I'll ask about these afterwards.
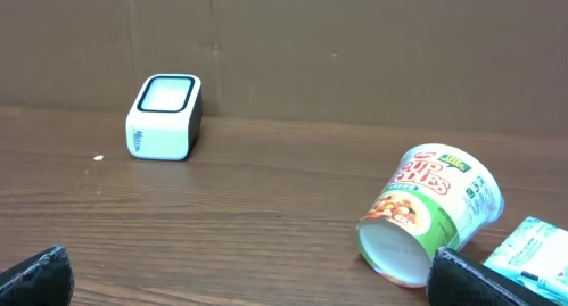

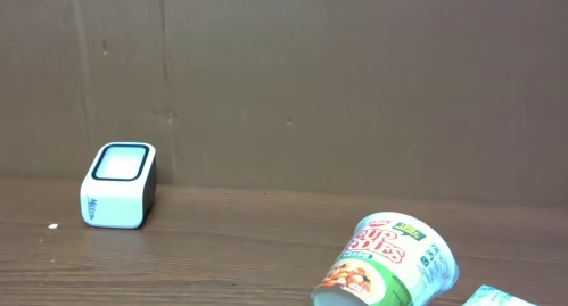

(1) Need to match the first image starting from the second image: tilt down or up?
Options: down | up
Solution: down
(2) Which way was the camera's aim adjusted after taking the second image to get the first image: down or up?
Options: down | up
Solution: down
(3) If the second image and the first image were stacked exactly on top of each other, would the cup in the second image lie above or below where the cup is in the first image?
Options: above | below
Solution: below
